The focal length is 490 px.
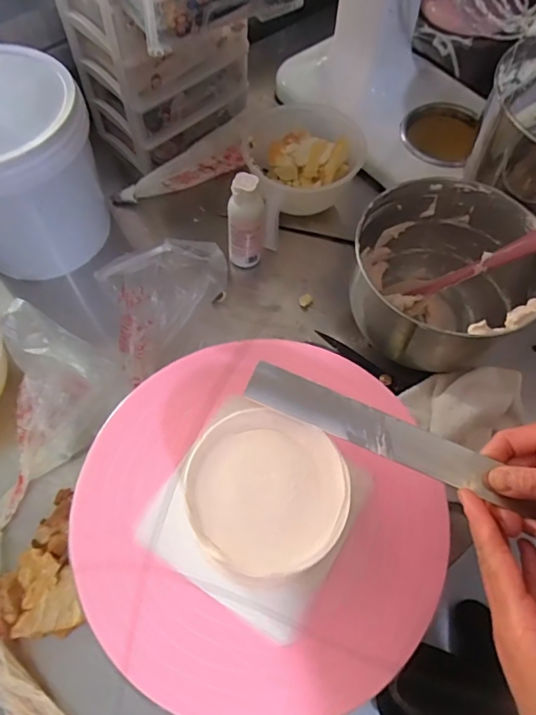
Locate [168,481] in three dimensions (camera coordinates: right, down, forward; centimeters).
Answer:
(-8.2, 10.0, 40.0)

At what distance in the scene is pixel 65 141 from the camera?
0.527m

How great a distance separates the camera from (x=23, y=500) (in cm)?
51.5

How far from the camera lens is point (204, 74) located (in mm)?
660

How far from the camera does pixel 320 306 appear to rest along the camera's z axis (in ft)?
2.056

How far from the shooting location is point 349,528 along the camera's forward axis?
382mm

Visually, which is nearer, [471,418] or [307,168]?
[471,418]

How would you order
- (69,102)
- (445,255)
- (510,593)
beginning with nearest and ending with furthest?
(510,593) → (69,102) → (445,255)

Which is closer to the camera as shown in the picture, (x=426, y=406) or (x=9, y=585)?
(x=9, y=585)

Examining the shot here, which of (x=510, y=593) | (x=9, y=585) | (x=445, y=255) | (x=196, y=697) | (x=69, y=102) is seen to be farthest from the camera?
(x=445, y=255)

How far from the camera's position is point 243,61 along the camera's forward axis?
2.283ft

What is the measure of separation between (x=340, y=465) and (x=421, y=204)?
0.370 m

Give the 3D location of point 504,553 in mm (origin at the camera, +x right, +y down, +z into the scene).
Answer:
(143, 120, 303)

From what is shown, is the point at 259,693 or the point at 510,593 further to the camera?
the point at 259,693

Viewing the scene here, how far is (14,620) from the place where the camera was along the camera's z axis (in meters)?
0.455

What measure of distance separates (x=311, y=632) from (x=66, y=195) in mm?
536

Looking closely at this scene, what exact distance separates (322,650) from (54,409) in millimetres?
353

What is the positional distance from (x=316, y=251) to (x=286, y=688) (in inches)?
19.64

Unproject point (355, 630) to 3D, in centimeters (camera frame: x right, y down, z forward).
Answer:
(6.2, 19.5, 35.4)

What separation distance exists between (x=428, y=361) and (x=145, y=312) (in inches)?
12.28

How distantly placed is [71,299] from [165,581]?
1.620 ft

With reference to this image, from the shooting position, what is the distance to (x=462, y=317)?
2.066 feet

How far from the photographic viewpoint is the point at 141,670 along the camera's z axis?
34.4 cm
